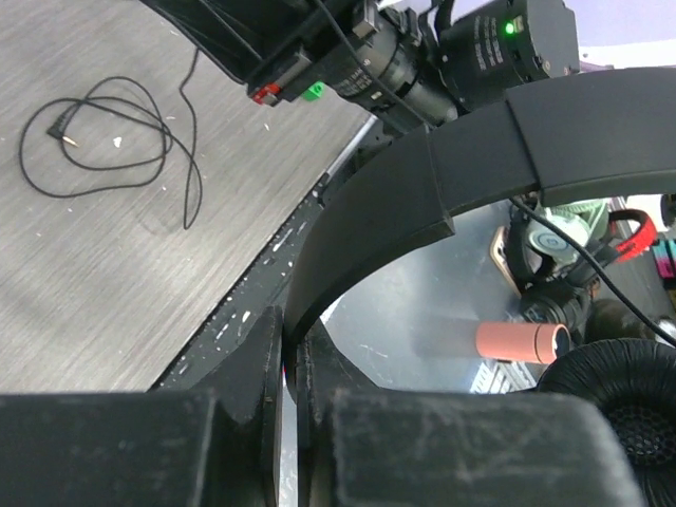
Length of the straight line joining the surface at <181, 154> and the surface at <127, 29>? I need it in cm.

13.4

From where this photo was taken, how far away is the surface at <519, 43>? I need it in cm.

24.2

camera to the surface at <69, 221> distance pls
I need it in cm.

39.6

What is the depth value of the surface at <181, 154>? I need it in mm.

476

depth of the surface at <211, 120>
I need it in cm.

50.4

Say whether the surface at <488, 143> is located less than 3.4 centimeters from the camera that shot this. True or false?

false

